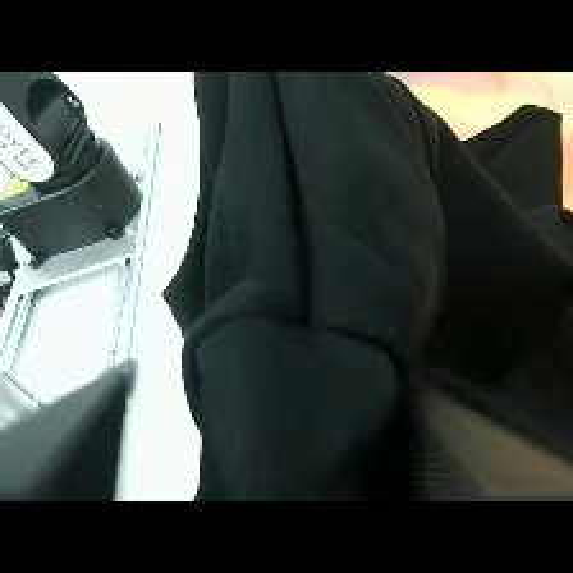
(1) Camera distance of the spot at pixel (118, 221), in cm? Digits only.
Solution: 66.7
(2) If I'm looking through this camera, how far away is the spot at pixel (159, 121), in cm? Digits only.
Solution: 84.0
(3) Give me the depth of the spot at pixel (170, 318). [cm] Digits only.
Solution: 54.7
(4) Range to the spot at pixel (507, 182), in cm? Digits only.
Solution: 46.9
(5) What distance separates the spot at pixel (19, 167) from the camera, in cm? Digits only.
Solution: 57.5
(6) Camera distance of the spot at pixel (474, 147), in cm? Digits only.
Solution: 51.7
(7) At what distance from the camera does the spot at pixel (525, 295) appear, in cm? Digits only.
Solution: 31.5
(8) Can you estimate how far the spot at pixel (19, 167) is from the spot at pixel (170, 318), in cm? Digits only.
Solution: 21.3
